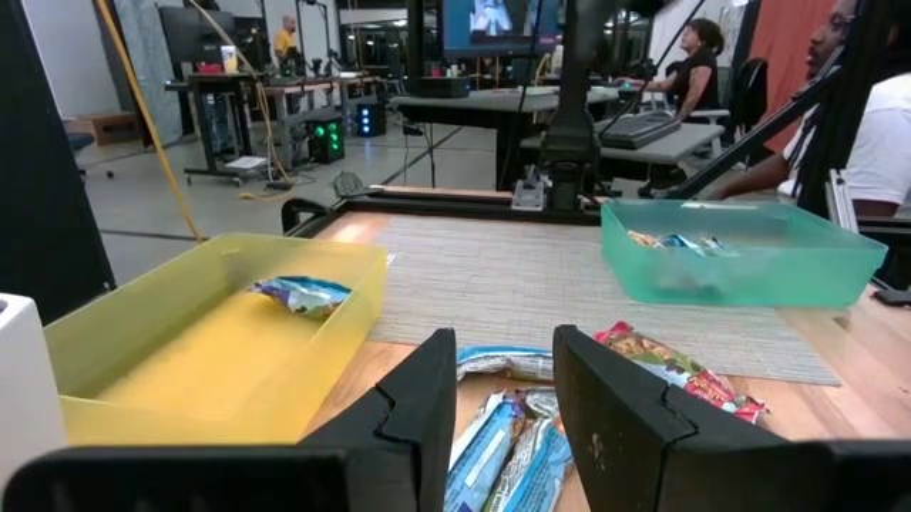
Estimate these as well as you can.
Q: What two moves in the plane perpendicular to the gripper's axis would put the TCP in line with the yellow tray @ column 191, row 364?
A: Left by 0.238 m, down by 0.160 m.
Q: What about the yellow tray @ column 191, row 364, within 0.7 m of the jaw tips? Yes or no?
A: Yes.
